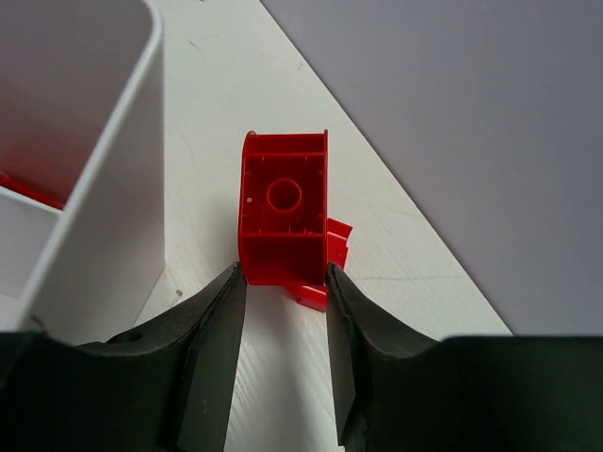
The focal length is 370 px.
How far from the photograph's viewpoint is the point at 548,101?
0.172 metres

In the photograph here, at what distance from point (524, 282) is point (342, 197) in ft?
0.394

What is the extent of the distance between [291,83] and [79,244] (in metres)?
0.238

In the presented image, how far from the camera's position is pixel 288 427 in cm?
17.0

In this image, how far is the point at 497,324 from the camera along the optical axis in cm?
22.9

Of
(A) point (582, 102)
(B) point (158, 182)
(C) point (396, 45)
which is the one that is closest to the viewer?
(B) point (158, 182)

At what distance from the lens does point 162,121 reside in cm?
10.4

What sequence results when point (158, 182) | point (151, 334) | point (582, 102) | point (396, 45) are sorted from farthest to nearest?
point (396, 45) → point (582, 102) → point (158, 182) → point (151, 334)

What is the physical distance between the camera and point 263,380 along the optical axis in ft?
0.582

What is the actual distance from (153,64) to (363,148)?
0.674ft

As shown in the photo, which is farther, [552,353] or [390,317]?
[390,317]

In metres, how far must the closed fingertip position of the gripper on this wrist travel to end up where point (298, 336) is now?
0.057

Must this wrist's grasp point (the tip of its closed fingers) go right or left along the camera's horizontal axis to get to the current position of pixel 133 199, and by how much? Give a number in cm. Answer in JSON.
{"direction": "left", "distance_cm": 4.2}

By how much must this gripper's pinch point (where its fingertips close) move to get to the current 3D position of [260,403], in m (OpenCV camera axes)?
(-0.013, 0.064, 0.023)

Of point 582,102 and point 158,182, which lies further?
point 582,102

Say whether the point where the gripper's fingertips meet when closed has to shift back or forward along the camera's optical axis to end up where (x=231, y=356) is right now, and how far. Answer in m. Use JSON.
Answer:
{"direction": "back", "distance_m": 0.034}

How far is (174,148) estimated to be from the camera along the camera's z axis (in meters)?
0.227

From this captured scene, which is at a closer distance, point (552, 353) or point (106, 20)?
point (552, 353)

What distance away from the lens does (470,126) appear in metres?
0.209

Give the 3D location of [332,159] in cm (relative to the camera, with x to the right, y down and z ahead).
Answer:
(2.1, -5.0, 25.8)

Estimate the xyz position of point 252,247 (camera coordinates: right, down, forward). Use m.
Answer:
(-0.018, 0.006, 0.135)

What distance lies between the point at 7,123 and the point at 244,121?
0.467 feet

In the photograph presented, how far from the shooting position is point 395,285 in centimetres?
22.3

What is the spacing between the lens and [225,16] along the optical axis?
0.303 metres

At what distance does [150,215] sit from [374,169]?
176 mm

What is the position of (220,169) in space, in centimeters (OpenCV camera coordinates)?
(-5.1, -3.9, 22.9)

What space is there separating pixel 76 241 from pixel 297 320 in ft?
0.436
